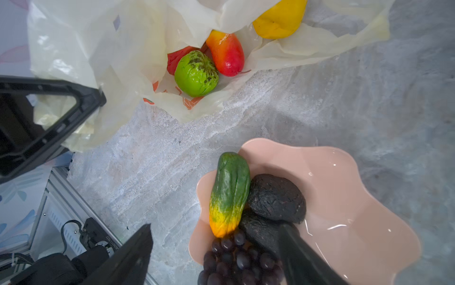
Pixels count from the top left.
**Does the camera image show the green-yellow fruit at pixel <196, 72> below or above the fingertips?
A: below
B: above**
B

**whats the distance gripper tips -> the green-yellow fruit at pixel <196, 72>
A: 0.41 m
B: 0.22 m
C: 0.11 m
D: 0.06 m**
B

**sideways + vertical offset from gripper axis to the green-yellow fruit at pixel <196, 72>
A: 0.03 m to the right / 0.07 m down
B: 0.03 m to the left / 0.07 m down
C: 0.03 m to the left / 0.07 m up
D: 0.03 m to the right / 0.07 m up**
C

